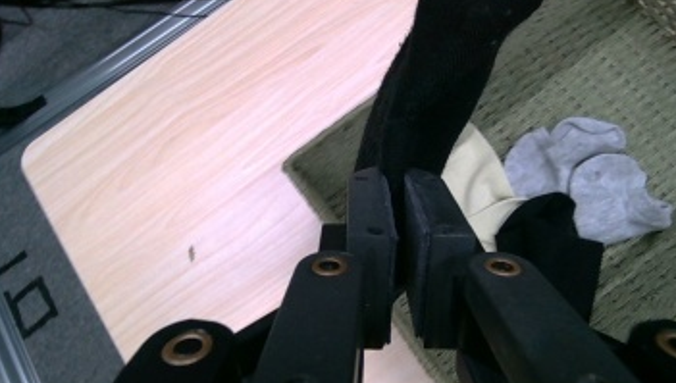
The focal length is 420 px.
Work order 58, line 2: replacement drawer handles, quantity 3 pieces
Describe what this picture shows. A black gripper holds a dark piece of fabric above a woven surface with grey, cream and black fabric items on it, next to a light wooden tabletop.
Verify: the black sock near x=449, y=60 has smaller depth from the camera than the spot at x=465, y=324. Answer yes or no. no
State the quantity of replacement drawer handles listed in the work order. The work order lists 3 pieces.
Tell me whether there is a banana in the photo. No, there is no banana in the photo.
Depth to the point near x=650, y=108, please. 38.3 cm
